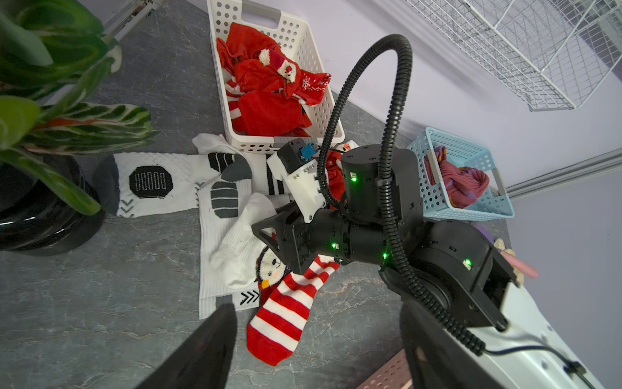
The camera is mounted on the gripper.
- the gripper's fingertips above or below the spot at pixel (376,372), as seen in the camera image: Above
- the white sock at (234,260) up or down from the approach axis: Down
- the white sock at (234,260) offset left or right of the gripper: Left 12 centimetres
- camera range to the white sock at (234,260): 32 centimetres
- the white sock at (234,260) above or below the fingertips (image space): Above
